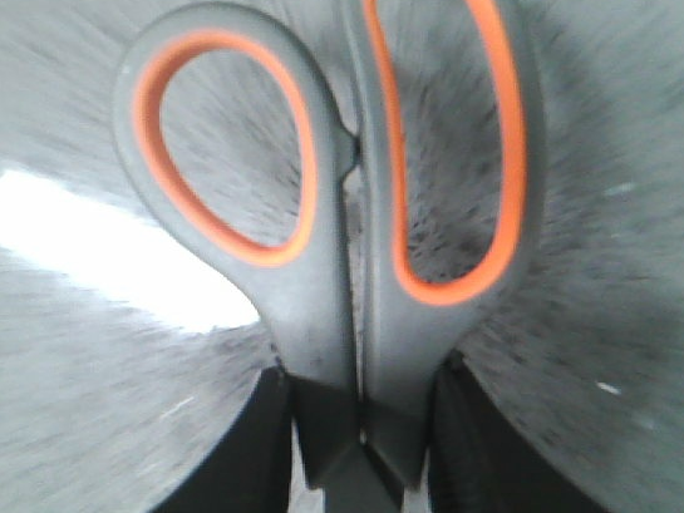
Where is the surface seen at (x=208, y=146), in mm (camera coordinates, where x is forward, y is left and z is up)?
(179, 38, 32)

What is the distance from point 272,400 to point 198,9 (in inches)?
2.79

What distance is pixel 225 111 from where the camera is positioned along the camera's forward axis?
0.583 ft

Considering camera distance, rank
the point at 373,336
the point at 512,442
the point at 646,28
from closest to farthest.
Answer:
the point at 512,442, the point at 373,336, the point at 646,28

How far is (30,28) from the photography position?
0.177 metres

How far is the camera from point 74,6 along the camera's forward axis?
0.176m

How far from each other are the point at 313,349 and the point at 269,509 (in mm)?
36

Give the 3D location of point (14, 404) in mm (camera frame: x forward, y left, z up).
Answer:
(186, 96, -43)

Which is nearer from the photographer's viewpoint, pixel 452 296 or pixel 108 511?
pixel 452 296

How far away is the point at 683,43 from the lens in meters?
0.174

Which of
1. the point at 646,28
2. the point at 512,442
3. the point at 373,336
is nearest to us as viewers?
the point at 512,442

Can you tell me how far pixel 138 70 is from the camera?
0.113 metres

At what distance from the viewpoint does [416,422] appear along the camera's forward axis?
116 mm

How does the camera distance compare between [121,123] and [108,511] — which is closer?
[121,123]

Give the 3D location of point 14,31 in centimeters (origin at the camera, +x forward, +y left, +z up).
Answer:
(17.7, 9.2, 6.3)

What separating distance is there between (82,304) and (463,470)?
0.137m

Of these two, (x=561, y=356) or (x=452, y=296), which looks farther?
(x=561, y=356)

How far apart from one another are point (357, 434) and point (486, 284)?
0.124 feet

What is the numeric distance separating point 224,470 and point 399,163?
0.060 m

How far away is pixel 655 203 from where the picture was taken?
0.582 feet

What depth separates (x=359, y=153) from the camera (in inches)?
4.48

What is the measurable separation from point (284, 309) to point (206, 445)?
9.1cm

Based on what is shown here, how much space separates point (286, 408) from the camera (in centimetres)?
9.8
